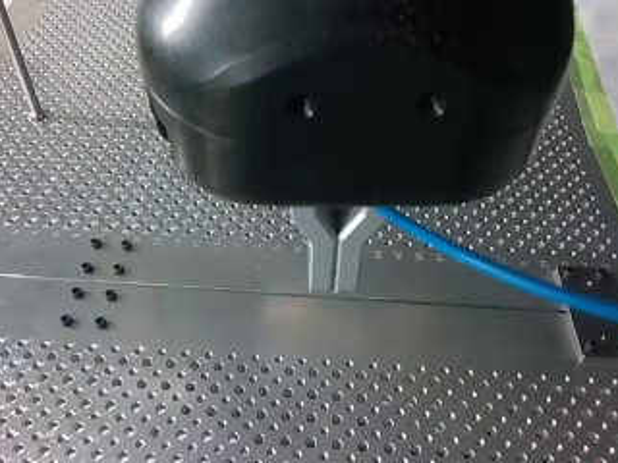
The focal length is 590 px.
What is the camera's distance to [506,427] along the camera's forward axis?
46.3cm

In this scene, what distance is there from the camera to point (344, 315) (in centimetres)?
52.8

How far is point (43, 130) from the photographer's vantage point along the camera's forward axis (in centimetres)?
68.3

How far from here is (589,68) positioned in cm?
81.4

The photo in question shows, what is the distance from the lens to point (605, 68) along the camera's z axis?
82.0cm

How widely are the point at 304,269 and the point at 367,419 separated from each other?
0.158 m

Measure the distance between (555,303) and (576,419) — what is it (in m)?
0.113

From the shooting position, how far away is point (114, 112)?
710 mm

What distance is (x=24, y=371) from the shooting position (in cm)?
47.6

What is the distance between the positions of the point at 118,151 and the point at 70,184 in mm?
68

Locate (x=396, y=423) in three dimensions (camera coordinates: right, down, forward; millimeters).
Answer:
(69, 151, 461)

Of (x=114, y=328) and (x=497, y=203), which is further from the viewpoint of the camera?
(x=497, y=203)

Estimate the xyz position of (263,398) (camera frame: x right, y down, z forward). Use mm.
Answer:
(-37, 135, 470)

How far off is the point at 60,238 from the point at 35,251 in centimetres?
2.6

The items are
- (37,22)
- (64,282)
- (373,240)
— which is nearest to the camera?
(64,282)

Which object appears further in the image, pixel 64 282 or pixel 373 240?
pixel 373 240

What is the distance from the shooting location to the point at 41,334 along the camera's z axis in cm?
49.9

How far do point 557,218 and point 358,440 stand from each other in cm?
32.8

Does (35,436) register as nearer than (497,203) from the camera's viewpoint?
Yes

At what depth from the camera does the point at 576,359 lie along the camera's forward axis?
50.8 centimetres

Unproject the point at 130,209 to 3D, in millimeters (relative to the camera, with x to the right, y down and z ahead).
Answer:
(-185, -23, 604)

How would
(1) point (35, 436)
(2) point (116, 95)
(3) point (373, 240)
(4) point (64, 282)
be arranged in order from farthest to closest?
(2) point (116, 95)
(3) point (373, 240)
(4) point (64, 282)
(1) point (35, 436)

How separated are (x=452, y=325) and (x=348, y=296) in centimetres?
9.6
